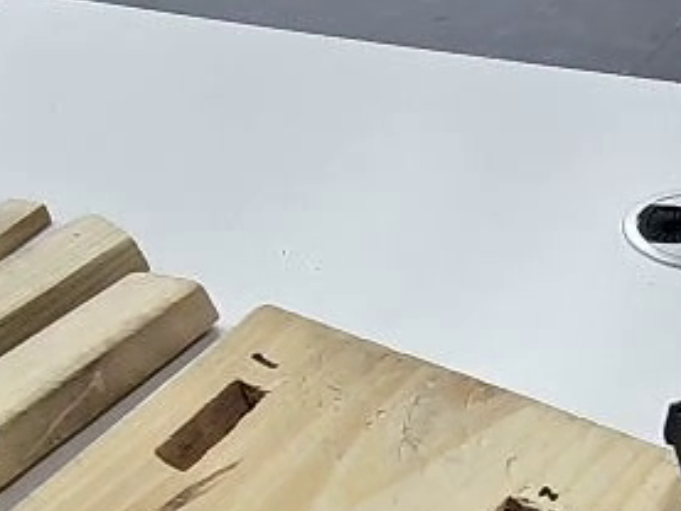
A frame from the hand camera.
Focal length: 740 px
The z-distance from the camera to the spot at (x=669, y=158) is 35.8 cm.
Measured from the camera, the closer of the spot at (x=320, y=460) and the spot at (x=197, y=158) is the spot at (x=320, y=460).
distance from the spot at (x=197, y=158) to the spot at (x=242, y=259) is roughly 11.0 cm
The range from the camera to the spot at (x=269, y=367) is 22.7 cm.
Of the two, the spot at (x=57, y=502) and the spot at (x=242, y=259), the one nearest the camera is the spot at (x=57, y=502).
